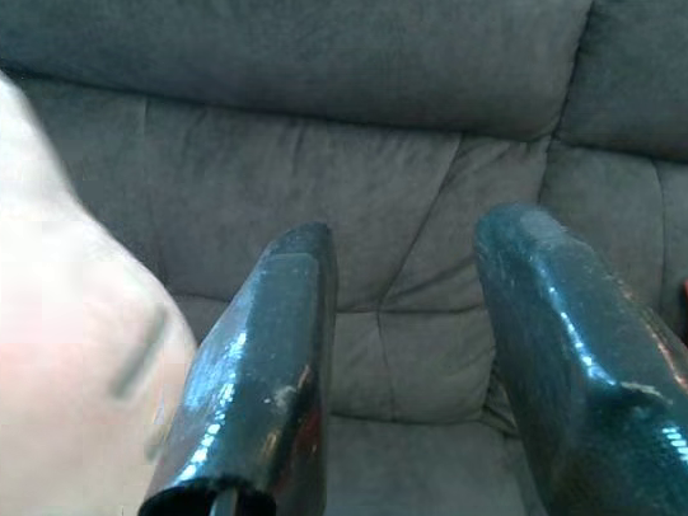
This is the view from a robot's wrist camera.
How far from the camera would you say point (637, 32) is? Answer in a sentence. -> The camera is 454 mm from point (637, 32).
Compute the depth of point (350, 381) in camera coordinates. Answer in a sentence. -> The camera is 532 mm from point (350, 381).
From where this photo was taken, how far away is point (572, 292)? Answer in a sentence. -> Point (572, 292) sits about 65 mm away.
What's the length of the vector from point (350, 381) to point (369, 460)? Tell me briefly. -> Somewhere around 77 mm.
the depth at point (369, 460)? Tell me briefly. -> 508 mm, roughly.
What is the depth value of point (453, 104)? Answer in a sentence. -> The camera is 466 mm from point (453, 104).
